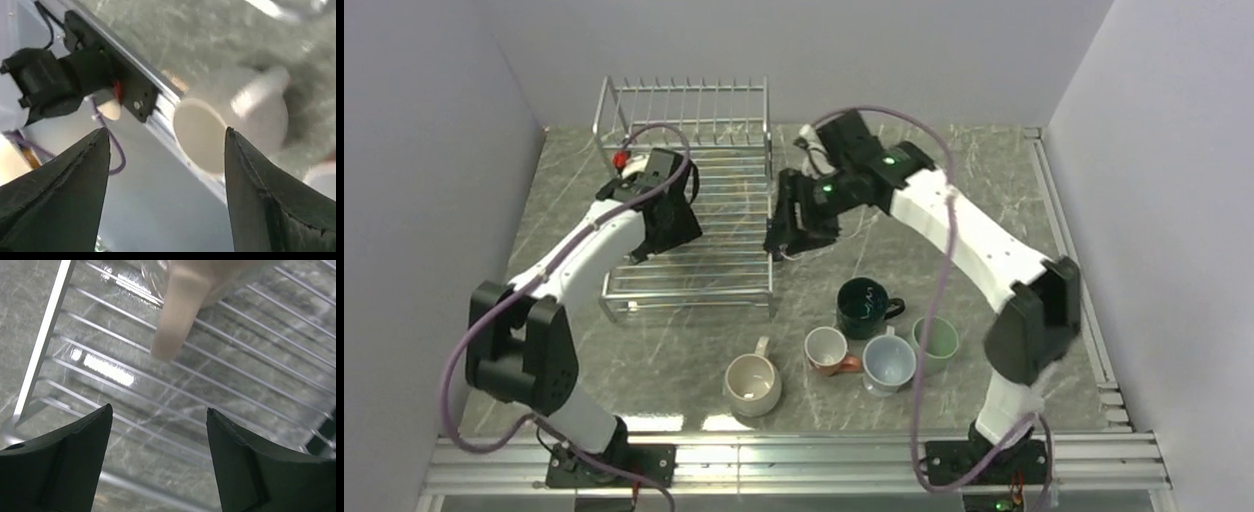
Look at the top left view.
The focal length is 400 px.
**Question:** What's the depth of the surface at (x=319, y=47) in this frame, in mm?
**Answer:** 330 mm

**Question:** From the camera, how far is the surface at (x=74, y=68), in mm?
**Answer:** 520 mm

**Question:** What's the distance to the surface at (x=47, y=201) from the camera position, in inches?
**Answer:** 3.3 in

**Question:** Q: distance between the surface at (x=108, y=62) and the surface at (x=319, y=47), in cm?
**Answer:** 30.3 cm

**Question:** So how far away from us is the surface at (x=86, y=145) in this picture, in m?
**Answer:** 0.125 m

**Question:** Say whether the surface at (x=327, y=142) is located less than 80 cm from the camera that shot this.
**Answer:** yep

